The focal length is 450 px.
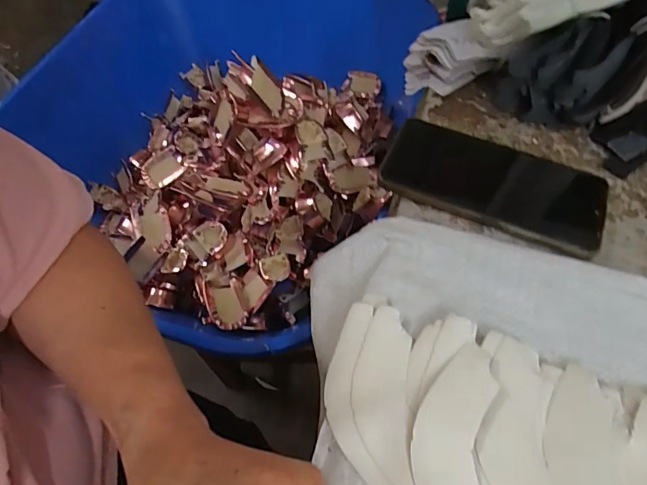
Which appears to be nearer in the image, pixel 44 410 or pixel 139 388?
pixel 139 388

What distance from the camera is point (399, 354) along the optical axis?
0.28m

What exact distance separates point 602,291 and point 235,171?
34.8 cm

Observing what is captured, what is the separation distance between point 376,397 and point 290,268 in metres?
0.22

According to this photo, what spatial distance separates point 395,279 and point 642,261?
7.00 inches

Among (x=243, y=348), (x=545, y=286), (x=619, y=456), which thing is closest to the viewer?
(x=619, y=456)

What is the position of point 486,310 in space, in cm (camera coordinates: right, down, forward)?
(10.7, 4.5, 29.7)

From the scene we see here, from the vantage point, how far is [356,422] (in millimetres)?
251

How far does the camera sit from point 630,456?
233mm

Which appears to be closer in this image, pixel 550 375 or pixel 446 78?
pixel 550 375

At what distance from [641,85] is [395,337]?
0.945 feet

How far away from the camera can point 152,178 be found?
22.18 inches

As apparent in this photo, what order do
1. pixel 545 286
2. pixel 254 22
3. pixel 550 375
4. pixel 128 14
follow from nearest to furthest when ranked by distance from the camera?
pixel 550 375 → pixel 545 286 → pixel 128 14 → pixel 254 22

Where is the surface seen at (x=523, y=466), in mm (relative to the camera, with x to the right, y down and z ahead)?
(103, 116, 233)

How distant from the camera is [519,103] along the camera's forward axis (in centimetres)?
38.7

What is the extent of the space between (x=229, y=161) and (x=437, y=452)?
0.35 metres

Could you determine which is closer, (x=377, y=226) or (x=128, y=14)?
(x=377, y=226)

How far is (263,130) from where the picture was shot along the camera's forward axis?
1.443 ft

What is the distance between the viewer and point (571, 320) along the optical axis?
0.29 metres

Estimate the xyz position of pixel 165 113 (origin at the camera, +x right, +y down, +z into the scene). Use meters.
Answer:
(-0.264, -0.216, 0.743)

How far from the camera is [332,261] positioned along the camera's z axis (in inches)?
13.44

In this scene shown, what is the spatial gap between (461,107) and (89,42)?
2.124 feet

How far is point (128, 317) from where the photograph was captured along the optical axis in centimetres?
25.3
